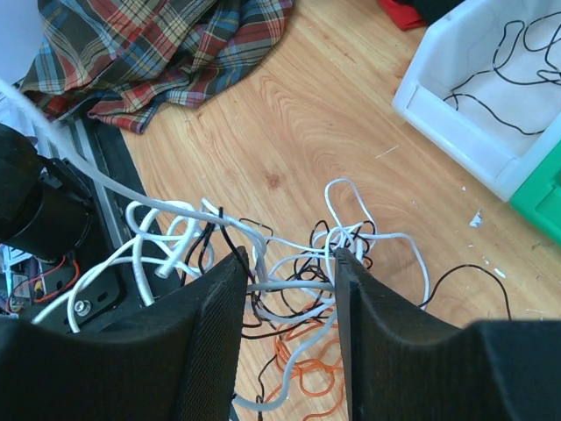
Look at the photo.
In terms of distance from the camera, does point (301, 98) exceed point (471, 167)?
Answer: yes
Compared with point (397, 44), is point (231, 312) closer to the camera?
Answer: yes
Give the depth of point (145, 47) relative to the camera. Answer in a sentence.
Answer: Relative to the camera, point (145, 47) sits at a depth of 398 millimeters.
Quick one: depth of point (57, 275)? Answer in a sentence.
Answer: Along the camera's viewing axis, point (57, 275) is 372 millimeters out.
